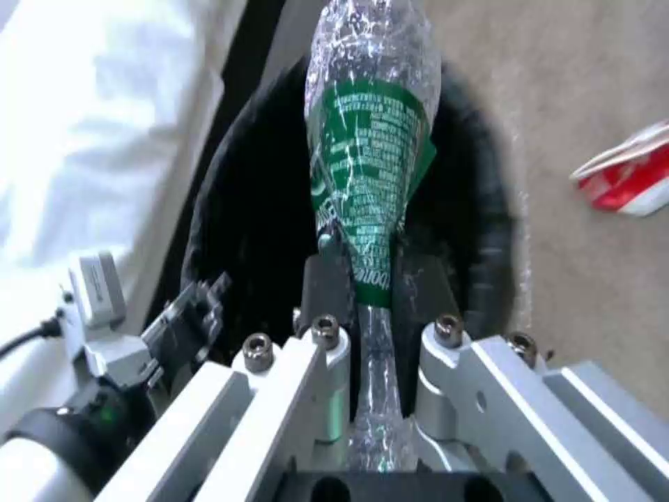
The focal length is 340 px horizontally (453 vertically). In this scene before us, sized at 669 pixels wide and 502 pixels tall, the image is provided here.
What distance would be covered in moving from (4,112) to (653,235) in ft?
2.774

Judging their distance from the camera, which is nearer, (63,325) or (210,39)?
(63,325)

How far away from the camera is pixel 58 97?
495mm

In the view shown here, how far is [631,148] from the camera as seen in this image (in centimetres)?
39.5

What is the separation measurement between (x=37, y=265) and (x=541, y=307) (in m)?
0.677

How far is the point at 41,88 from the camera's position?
48.8 centimetres

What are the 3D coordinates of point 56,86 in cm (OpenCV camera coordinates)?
(-41.0, -18.3, 49.7)

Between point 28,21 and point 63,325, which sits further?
point 28,21

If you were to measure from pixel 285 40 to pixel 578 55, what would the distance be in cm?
65.4

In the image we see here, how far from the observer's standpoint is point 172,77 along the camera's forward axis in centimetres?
60.5

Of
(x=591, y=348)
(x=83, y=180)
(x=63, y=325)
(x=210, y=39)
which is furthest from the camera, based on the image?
(x=210, y=39)

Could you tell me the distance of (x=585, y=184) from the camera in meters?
0.449

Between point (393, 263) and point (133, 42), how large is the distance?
2.090 ft

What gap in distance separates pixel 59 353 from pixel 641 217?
76.0cm

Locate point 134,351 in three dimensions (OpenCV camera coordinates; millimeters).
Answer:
(-146, 55, 246)

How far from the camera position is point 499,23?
0.657m

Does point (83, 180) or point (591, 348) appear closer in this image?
point (591, 348)

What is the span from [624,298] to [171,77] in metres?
0.723

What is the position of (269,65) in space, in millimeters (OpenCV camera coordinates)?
(-164, -351, 850)

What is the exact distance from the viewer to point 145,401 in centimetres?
24.1

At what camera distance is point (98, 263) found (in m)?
0.259

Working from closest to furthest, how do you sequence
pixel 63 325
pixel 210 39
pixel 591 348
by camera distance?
1. pixel 63 325
2. pixel 591 348
3. pixel 210 39

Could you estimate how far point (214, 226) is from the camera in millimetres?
334
